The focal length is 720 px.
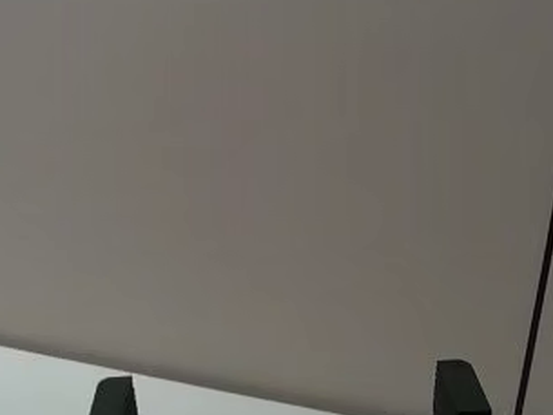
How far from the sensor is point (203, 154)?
16.98 inches

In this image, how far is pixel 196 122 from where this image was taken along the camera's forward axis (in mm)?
425

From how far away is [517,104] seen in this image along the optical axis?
358 millimetres

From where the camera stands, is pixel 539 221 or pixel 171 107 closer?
pixel 539 221

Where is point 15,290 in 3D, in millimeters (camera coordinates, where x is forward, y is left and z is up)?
(526, 194, -62)

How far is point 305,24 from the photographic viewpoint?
0.38m

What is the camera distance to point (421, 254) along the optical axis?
15.97 inches

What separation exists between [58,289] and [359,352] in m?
0.22

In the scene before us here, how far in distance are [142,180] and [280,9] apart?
0.14 m

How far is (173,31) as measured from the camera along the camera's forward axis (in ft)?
1.34

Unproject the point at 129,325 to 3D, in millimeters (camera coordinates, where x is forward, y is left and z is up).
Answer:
(502, 104, -83)

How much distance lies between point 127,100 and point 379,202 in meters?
0.17

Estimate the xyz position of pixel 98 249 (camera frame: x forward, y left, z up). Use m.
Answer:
(0.486, 0.121, -0.028)

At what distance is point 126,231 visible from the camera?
47.2 cm

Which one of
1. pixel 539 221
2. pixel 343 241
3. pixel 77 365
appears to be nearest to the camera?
pixel 539 221

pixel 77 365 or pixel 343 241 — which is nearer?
pixel 343 241

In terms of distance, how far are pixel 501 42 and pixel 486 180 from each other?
7.2 centimetres

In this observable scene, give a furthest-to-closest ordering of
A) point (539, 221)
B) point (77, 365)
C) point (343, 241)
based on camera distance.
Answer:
point (77, 365) → point (343, 241) → point (539, 221)

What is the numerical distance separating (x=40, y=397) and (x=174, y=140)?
0.618 ft

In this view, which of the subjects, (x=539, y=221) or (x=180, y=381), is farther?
(x=180, y=381)

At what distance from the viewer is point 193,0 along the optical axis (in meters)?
0.40

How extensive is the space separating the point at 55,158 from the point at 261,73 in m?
0.16

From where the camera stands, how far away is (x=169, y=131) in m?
0.43
